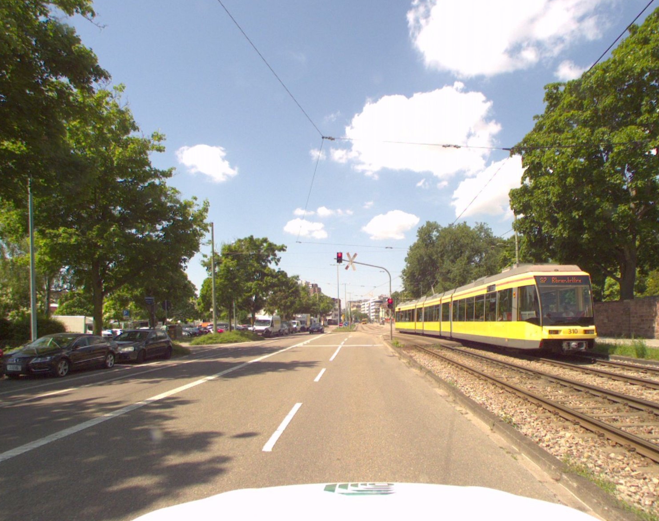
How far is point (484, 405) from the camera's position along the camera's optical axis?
742 cm

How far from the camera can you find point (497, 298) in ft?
58.2

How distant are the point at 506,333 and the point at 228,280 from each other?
1242 inches

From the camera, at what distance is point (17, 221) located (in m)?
19.4

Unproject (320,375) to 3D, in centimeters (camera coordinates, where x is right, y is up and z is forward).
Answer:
(-25, -327, 1214)

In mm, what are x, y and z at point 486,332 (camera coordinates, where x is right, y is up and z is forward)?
(7131, -3235, 18991)

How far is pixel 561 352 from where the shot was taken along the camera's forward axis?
45.8 feet

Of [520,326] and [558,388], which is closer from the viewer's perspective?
[558,388]

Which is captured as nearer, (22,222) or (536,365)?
(536,365)

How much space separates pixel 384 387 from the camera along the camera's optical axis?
31.6 feet

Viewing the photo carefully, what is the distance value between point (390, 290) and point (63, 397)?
23658 mm

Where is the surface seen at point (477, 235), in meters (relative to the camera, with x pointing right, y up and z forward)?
(24.84, 4.08, 72.20)

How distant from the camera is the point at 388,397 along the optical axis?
8.33m

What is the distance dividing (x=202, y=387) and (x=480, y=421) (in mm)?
6576

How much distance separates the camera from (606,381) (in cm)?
962

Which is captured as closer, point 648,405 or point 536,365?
point 648,405

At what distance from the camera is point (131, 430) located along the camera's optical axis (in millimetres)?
6113

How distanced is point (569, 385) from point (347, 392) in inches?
194

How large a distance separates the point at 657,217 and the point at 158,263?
2917cm

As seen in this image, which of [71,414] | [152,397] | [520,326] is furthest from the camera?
[520,326]

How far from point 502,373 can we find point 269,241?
42862 millimetres

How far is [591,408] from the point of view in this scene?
23.1 ft

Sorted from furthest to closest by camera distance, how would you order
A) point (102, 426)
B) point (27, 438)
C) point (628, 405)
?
point (628, 405) > point (102, 426) > point (27, 438)
